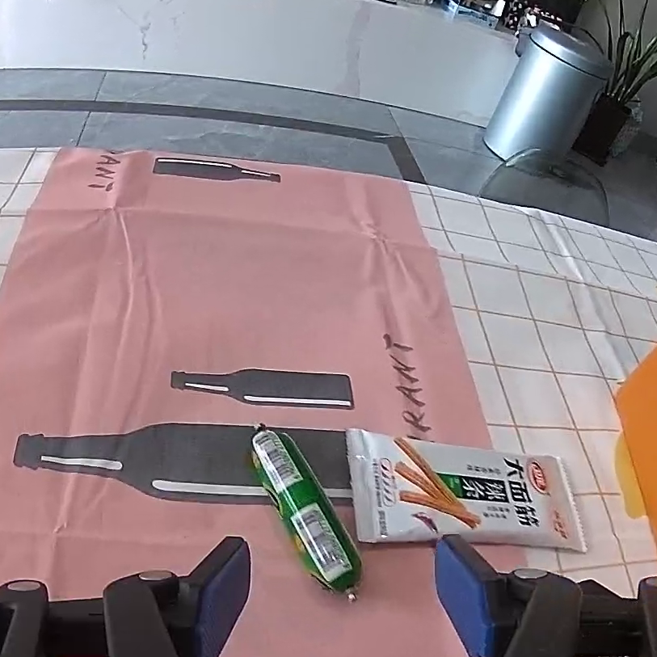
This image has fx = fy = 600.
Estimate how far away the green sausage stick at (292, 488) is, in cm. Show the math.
Physical size ≈ 8.9 cm
Edge pixels: (259, 428), (351, 595)
Size in the image = √((351 − 259)² + (595 − 428)²) = 191 px
Depth = focal length × physical size / size in the image = 600 × 8.9 / 191 = 28.0 cm
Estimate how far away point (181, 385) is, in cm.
30.9
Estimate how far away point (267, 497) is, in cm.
28.4
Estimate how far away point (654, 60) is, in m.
1.596
